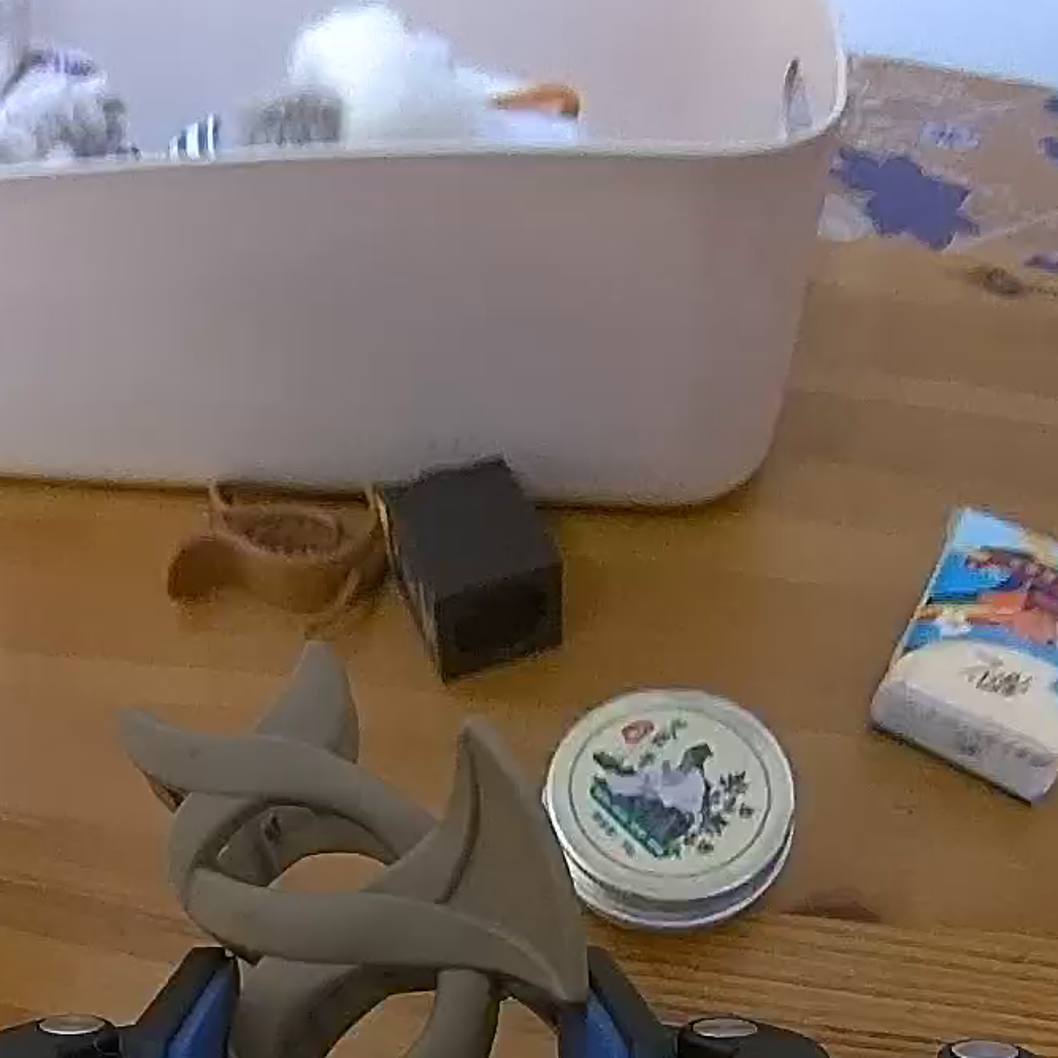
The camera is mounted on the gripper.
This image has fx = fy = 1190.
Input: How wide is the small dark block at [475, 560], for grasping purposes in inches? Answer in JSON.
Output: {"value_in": 1.4}
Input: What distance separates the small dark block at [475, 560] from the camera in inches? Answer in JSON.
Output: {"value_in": 10.5}
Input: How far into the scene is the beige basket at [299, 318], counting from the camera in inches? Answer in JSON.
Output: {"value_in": 10.3}
